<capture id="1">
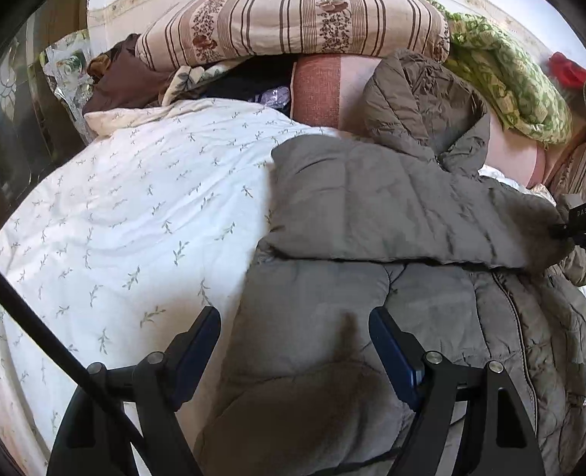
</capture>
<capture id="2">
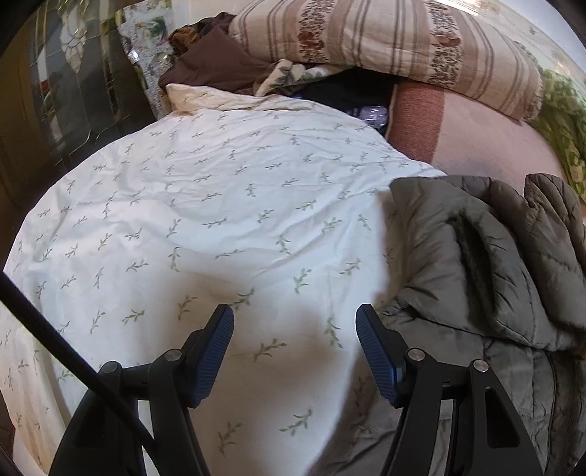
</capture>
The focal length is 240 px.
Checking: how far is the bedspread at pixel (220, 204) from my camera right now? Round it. Roughly 11 in from the viewpoint.
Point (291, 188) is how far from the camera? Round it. Looks like 12 in.
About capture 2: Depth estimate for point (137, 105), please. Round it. About 25 in from the camera.
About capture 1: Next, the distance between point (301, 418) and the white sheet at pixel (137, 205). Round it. Somewhere around 12 in.
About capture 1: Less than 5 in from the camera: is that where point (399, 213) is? No
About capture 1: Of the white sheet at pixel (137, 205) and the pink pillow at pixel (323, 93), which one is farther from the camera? The pink pillow is farther.
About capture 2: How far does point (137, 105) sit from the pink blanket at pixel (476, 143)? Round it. I'd say 41 in.
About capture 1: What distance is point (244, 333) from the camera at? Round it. About 5 in.
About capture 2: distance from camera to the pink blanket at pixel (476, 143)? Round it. Looks like 14 in.
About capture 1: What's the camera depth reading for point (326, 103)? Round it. I'd estimate 17 in.
